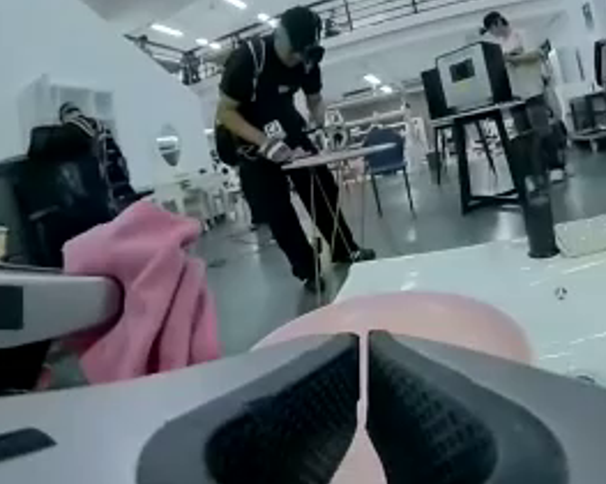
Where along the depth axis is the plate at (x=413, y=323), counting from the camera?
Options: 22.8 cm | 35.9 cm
35.9 cm
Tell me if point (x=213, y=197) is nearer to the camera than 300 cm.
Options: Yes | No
No
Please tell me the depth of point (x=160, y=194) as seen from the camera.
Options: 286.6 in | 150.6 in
150.6 in
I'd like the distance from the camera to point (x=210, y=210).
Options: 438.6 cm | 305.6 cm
438.6 cm
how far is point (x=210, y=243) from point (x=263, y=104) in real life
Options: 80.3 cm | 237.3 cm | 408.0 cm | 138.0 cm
237.3 cm
